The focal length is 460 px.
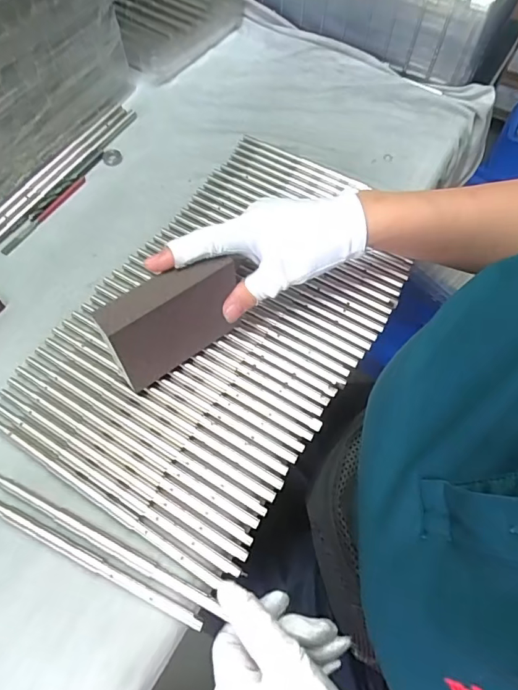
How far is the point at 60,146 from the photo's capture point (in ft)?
1.484

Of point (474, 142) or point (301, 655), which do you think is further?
point (474, 142)

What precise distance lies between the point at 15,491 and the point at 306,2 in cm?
57.9

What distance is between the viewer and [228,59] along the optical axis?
53.0cm

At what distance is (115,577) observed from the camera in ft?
0.946

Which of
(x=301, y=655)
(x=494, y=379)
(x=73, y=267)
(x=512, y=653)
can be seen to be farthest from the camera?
(x=73, y=267)

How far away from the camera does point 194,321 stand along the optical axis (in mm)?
323

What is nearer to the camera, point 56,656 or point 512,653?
point 512,653

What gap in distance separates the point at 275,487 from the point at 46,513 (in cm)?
15.2

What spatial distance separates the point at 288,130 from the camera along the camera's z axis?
1.581 feet

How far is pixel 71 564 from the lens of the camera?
291mm

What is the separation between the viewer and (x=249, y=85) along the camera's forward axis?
0.513m

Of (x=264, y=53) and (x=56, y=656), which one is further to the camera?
(x=264, y=53)

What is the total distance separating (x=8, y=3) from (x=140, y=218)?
188mm

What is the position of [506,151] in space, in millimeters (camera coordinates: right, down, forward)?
(657, -514, 1201)

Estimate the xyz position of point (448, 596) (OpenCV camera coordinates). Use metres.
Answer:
(0.079, 0.104, 0.194)

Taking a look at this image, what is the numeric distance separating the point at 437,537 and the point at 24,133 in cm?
45.5

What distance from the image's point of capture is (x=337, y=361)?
358mm

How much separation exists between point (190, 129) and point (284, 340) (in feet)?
0.904

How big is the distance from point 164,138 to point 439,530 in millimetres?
443

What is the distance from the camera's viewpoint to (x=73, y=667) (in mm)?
271

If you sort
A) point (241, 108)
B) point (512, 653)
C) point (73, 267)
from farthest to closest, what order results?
point (241, 108) → point (73, 267) → point (512, 653)

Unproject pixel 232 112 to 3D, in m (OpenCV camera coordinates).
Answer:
(-0.029, -0.255, 0.493)
